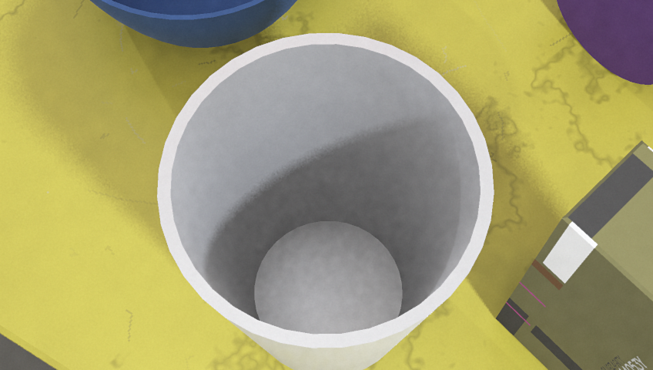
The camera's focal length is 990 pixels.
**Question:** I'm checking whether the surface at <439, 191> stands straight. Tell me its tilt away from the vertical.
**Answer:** 7 deg

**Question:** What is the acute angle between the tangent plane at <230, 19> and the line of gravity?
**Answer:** 8 deg

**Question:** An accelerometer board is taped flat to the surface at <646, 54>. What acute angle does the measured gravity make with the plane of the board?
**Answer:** 0 deg

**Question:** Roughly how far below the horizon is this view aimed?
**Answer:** 69 deg

